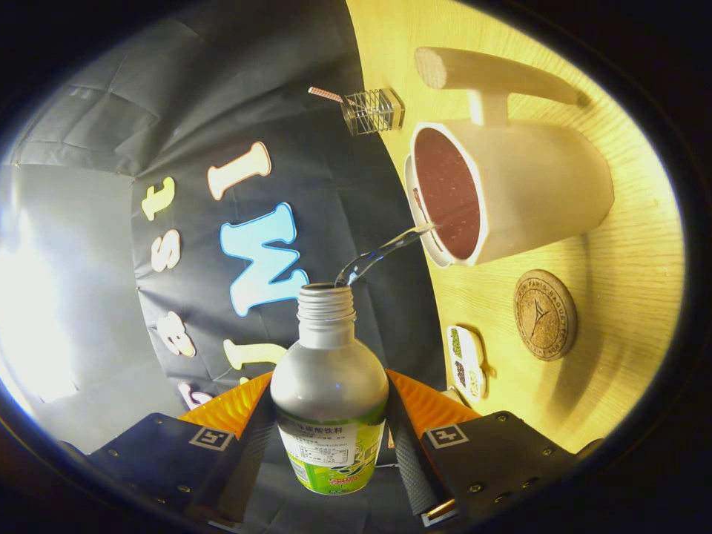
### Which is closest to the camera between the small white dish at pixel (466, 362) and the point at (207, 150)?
the small white dish at pixel (466, 362)

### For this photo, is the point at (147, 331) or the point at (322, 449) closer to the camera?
the point at (322, 449)

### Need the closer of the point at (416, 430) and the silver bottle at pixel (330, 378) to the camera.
the point at (416, 430)

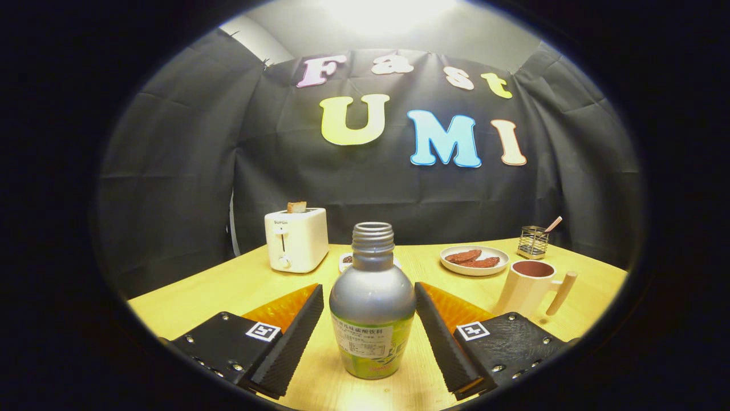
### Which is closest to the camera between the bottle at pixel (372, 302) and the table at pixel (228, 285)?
the bottle

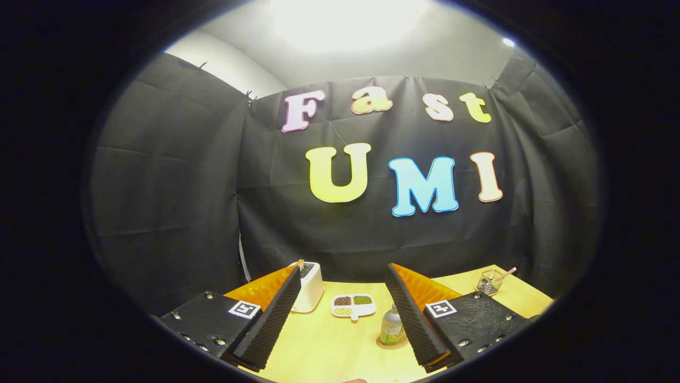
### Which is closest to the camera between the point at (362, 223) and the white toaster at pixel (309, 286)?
the white toaster at pixel (309, 286)

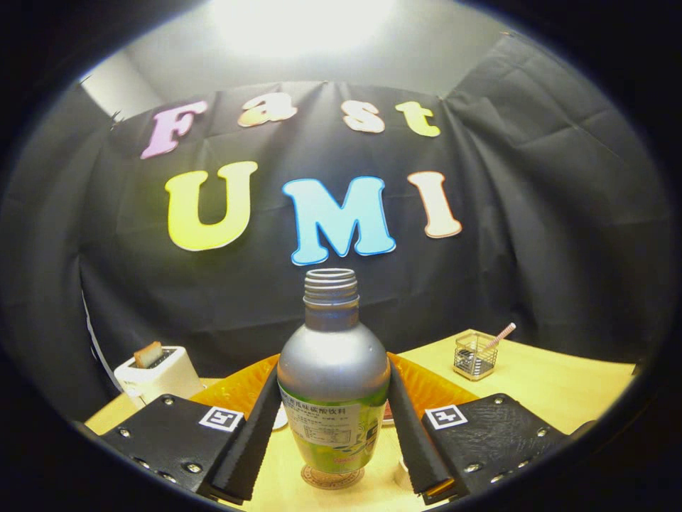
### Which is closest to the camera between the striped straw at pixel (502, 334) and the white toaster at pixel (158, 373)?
the white toaster

